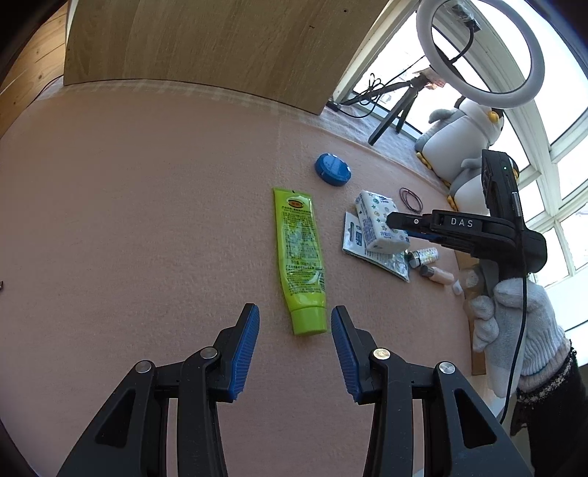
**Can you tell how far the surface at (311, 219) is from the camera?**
I'd say 22.9 cm.

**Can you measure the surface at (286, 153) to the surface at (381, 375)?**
26.7 cm

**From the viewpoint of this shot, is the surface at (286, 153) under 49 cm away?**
Yes

